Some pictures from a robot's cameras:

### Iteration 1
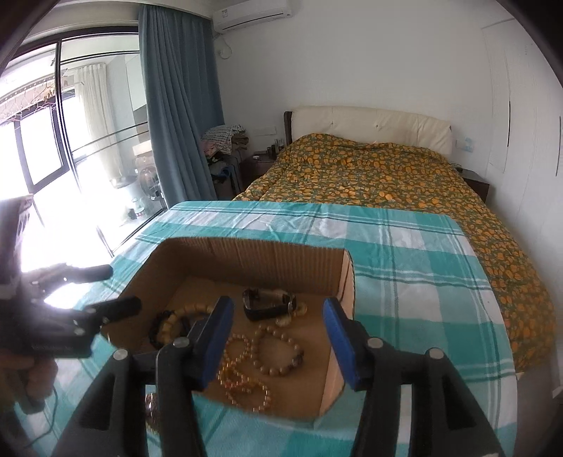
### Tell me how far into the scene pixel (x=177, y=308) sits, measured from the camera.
1.0 feet

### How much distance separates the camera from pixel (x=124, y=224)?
8.1 feet

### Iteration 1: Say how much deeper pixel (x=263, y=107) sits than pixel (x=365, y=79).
1.7 feet


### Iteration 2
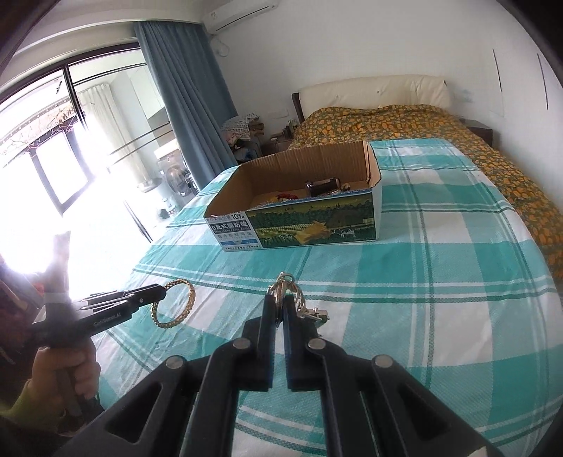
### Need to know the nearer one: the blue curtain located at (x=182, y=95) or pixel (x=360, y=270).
pixel (x=360, y=270)

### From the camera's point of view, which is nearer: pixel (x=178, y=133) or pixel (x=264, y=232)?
pixel (x=264, y=232)

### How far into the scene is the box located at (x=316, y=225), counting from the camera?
1.0 feet


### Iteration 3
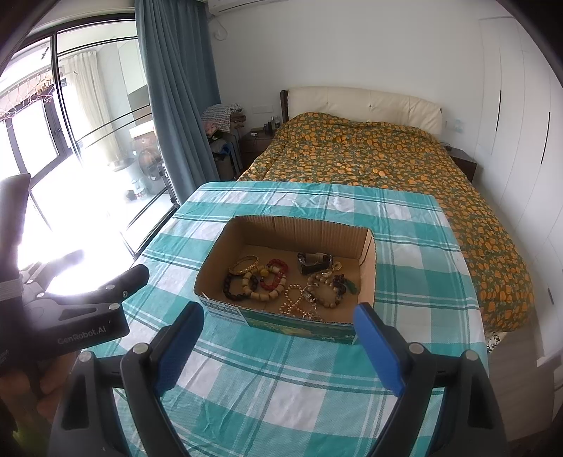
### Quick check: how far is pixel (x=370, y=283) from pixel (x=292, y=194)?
1.4 feet

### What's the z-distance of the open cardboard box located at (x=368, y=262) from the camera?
1.2 feet

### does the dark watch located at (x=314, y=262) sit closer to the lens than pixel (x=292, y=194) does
yep

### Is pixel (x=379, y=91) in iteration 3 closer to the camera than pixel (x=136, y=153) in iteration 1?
yep

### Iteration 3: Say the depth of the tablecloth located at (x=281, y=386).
0.9 feet

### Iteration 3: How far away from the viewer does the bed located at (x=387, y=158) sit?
4.8 feet

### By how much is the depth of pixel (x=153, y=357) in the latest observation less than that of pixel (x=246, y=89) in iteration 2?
6.8 feet

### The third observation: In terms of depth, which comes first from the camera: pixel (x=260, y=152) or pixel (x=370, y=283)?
pixel (x=370, y=283)

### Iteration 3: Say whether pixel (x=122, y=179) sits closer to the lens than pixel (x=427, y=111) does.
nope

